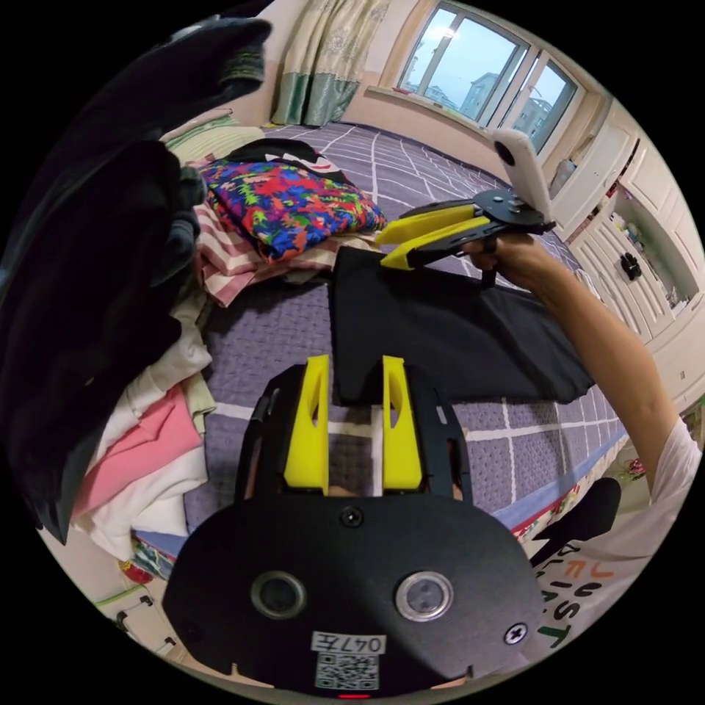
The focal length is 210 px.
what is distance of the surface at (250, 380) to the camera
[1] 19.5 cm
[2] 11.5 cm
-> [1] 19.5 cm
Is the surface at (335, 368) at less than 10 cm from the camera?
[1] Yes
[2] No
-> [2] No
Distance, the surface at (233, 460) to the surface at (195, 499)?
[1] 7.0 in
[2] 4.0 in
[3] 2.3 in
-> [3] 2.3 in
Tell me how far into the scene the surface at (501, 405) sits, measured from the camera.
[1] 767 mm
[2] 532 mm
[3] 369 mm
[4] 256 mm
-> [4] 256 mm
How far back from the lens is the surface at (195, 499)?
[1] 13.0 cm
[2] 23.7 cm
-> [1] 13.0 cm
